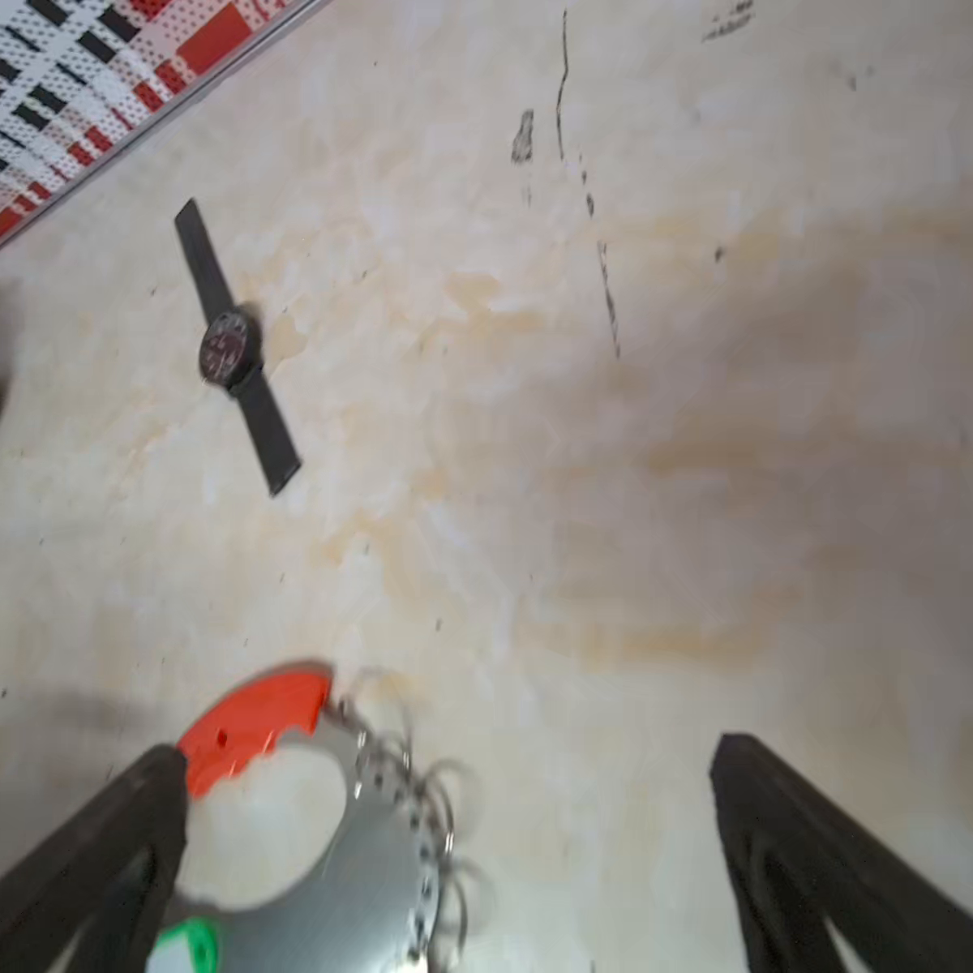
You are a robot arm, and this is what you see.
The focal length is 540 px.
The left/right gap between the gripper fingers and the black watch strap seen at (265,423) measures 4 inches left.
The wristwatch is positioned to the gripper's left.
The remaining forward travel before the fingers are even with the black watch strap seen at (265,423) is 8 inches.
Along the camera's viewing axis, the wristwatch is 11 inches out.
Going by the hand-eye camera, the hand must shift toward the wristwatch up.
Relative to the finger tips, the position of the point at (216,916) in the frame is lower.
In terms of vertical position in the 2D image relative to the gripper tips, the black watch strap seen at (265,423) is further up.
